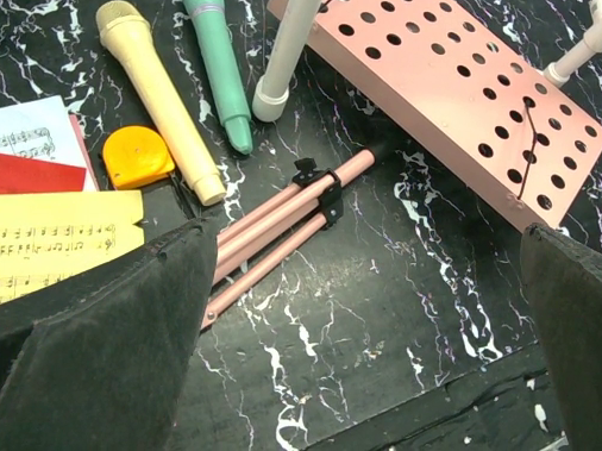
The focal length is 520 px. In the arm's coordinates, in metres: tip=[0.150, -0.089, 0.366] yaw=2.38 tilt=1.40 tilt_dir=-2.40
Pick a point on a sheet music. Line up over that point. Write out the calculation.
Sheet music: pixel (25, 130)
Where the gripper would land: (224, 379)
Offset right in the picture ≈ -0.202 m
Offset up in the picture ≈ 0.193 m
Picture right, in the arm's axes = (cos(yaw), sin(yaw)) = (cos(2.38), sin(2.38)) = (-0.724, 0.690)
Picture up, in the arm's axes = (-sin(yaw), cos(yaw)) = (-0.690, -0.724)
Move = offset right × picture right + offset up × picture up = -0.202 × (-0.724, 0.690) + 0.193 × (-0.690, -0.724) = (0.013, -0.279) m
New position = tip + move = (0.150, -0.089) + (0.013, -0.279) = (0.163, -0.368) m
Distance to move = √(0.013² + (-0.279)²) = 0.279 m
Lined up before moving (within 0.02 m)? 0.279 ≥ 0.02, so no
